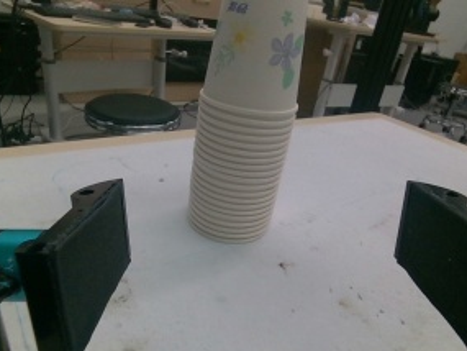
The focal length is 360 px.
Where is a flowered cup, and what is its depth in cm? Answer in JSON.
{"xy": [251, 81], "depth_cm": 22.5}
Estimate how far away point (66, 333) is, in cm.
7.0
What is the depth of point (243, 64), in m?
0.222
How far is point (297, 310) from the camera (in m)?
0.232
